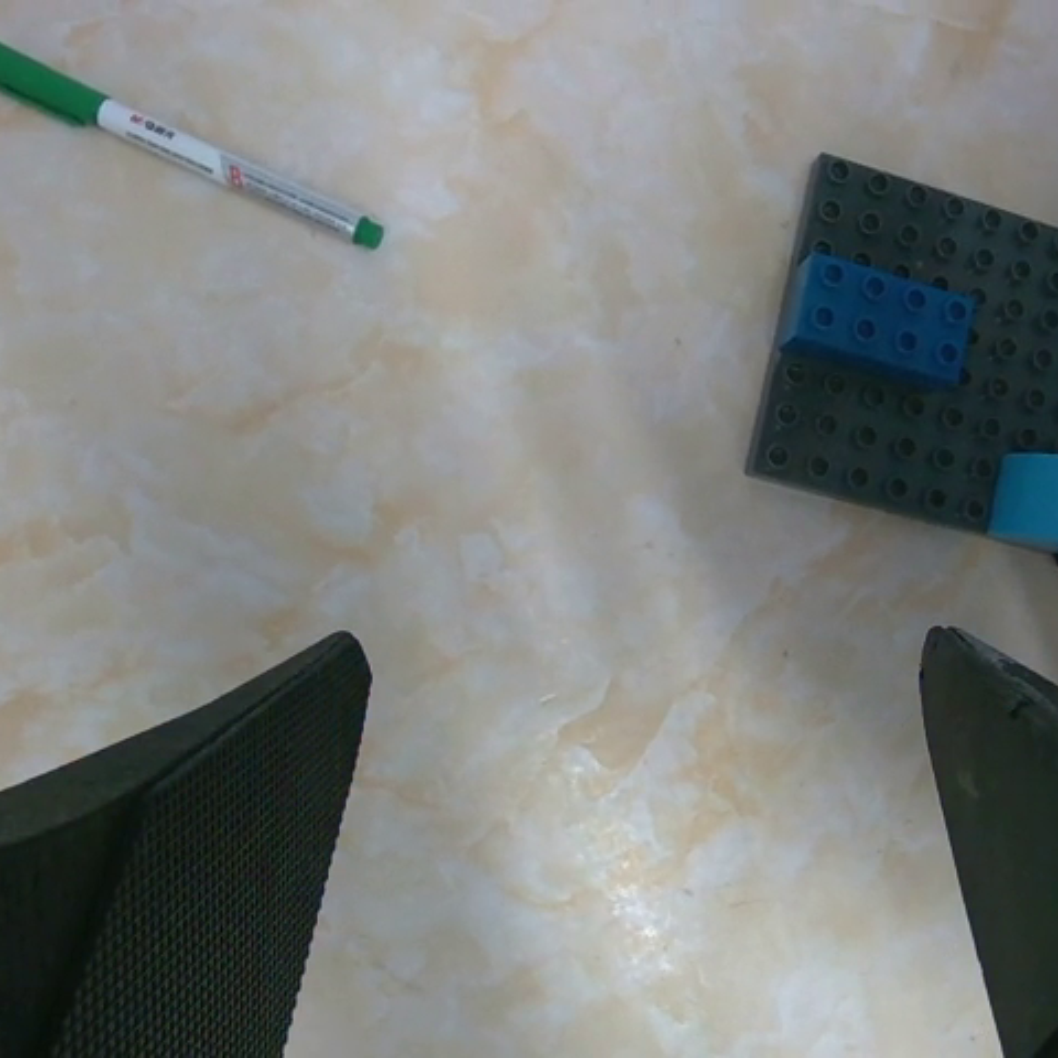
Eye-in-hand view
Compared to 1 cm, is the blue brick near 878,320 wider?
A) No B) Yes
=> B
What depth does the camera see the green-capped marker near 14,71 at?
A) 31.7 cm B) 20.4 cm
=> A
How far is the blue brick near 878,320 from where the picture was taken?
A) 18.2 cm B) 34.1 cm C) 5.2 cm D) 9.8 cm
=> B
